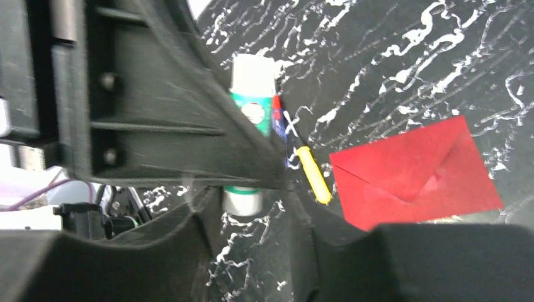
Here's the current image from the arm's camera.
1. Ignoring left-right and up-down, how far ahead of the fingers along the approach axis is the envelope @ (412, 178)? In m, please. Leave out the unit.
0.102
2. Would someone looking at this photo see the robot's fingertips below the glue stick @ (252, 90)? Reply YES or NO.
YES.
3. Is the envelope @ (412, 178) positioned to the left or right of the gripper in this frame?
right
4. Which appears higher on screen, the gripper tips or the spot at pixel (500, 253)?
The gripper tips.
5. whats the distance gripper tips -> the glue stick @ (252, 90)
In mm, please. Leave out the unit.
56
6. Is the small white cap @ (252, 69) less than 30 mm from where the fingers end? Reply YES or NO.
NO.
